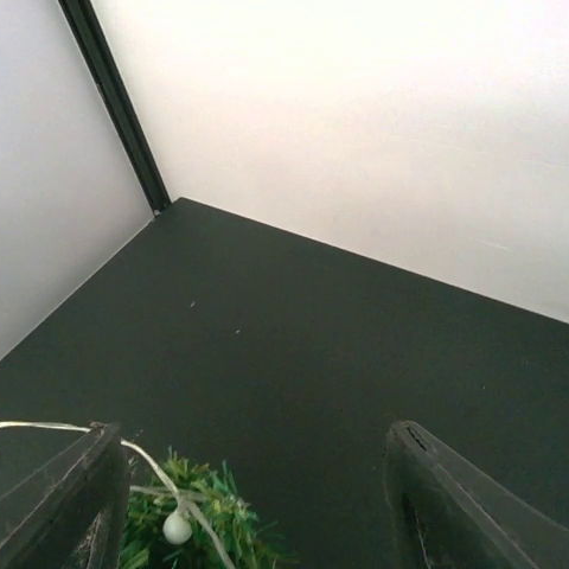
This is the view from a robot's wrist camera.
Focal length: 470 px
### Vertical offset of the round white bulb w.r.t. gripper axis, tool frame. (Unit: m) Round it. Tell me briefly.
Should be 0.14 m down.

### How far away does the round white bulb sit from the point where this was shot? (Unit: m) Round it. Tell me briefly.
Its depth is about 0.23 m.

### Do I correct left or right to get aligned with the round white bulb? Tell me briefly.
I'm going with left.

